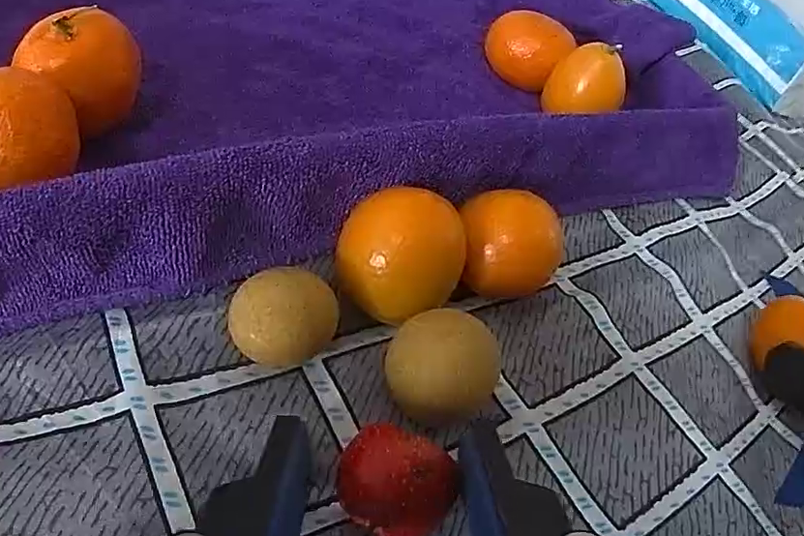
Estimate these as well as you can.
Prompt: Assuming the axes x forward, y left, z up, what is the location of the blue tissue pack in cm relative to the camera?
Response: (32.4, -23.8, 18.2)

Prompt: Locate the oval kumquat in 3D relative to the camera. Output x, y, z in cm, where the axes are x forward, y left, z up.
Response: (20.6, -7.7, 7.7)

